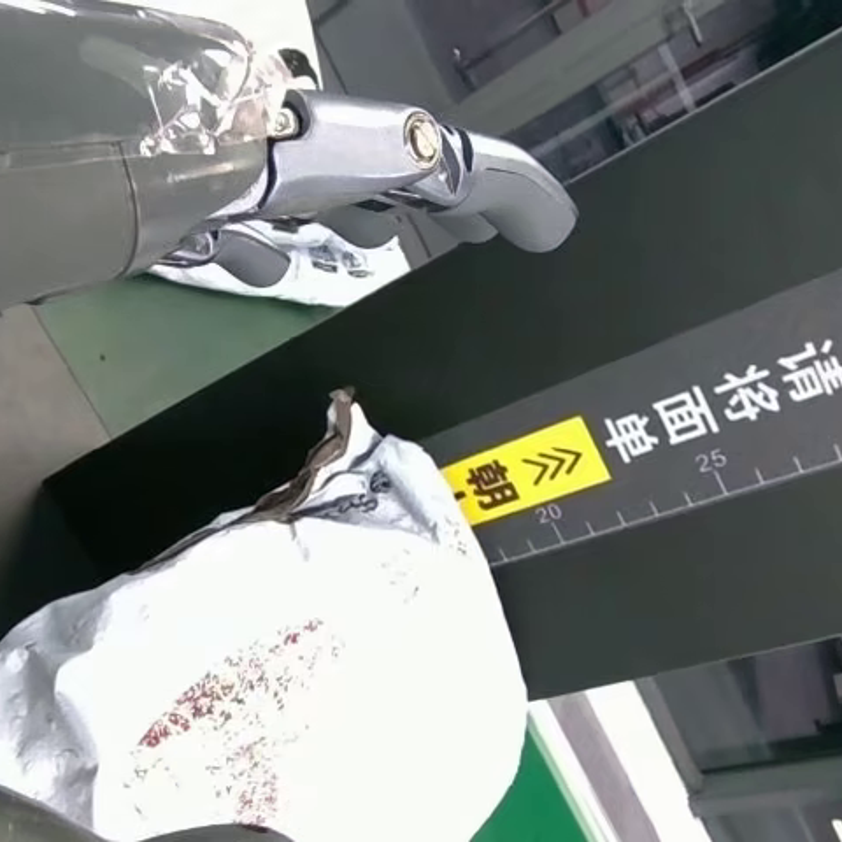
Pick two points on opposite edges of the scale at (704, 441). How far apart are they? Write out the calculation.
True size ≈ 4.1 cm
Opposite edges: (662, 342), (724, 495)
Size in the image = √((724 − 662)² + (495 − 342)²) = 165 px
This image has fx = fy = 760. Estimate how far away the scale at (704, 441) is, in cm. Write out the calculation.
Depth = focal length × true size ÷ size in the image = 760 × 4.1 ÷ 165 = 18.9 cm
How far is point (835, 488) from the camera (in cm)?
17.3
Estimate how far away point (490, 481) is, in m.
0.207
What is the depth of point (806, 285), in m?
0.162
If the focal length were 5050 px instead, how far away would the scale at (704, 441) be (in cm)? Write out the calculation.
Depth = focal length × true size ÷ size in the image = 5050 × 4.1 ÷ 165 = 125.5 cm
